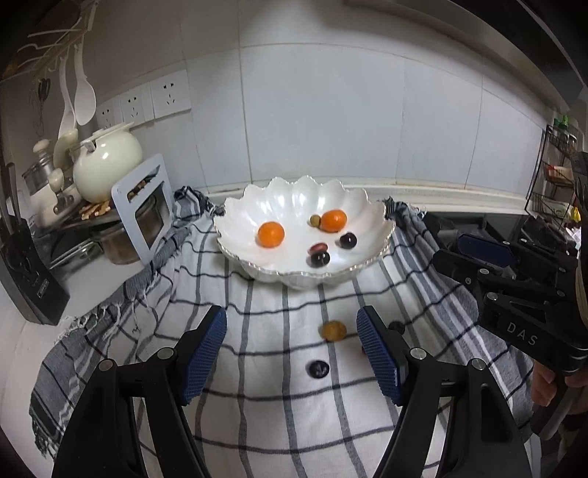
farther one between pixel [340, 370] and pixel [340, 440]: pixel [340, 370]
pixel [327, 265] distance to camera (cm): 34.1
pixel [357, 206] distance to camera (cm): 41.7
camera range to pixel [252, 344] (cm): 25.1
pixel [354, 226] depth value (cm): 40.6
